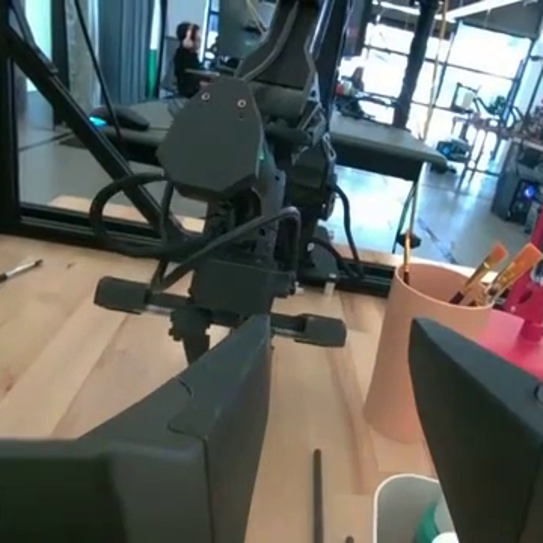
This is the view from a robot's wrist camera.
> If the camera swivels sideways, in which direction, right or left, is the brush seen at (465, 293) lost before it is ever centred?
Left.
> Should someone who says the tan cup seen at (418, 299) appears right of the gripper in the wrist camera view be corrected?
No.
> If the image were cropped to keep only x >= width / 2, would the brush seen at (465, 293) be cut out?
No.
